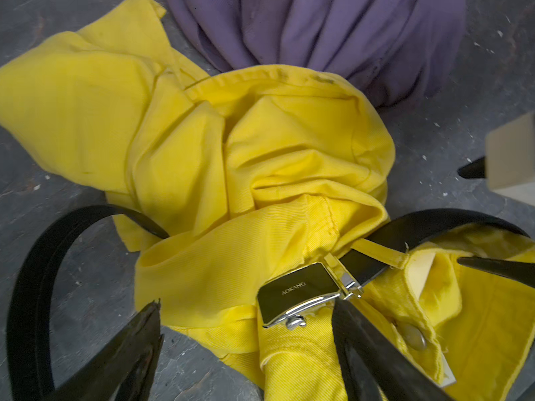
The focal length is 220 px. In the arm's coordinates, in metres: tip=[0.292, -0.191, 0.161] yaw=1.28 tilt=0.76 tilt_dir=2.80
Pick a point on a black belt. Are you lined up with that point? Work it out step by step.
Black belt: pixel (31, 277)
Spot straight below the gripper: (244, 294)
Gap right in the picture ≈ -0.210 m
Gap up in the picture ≈ 0.009 m
Picture right, in the arm's axes = (cos(yaw), sin(yaw)) = (cos(1.28), sin(1.28)) = (0.287, 0.958)
Picture up, in the arm's axes = (-sin(yaw), cos(yaw)) = (-0.958, 0.287)
Move = gap right × picture right + gap up × picture up = -0.210 × (0.287, 0.958) + 0.009 × (-0.958, 0.287) = (-0.069, -0.199) m
New position = tip + move = (0.292, -0.191) + (-0.069, -0.199) = (0.223, -0.390) m
Length of the move = √((-0.069)² + (-0.199)²) = 0.211 m
Lined up (within 0.02 m)? 0.211 ≥ 0.02, so no
